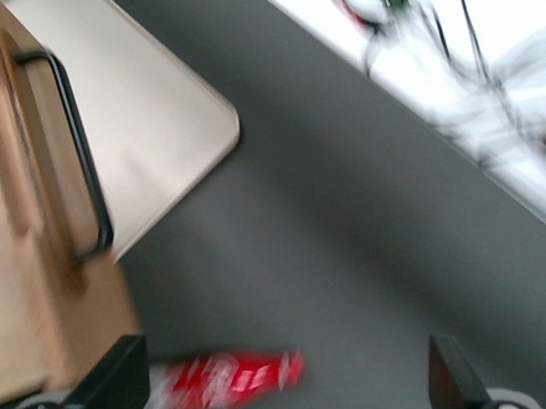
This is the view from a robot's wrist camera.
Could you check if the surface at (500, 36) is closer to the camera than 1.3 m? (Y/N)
Y

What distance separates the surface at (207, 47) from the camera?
63.5 cm

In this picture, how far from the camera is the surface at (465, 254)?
57.0 cm

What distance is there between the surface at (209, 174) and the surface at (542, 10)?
49.8 cm

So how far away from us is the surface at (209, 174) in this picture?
61.0 cm

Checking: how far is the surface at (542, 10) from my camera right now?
60.3 cm

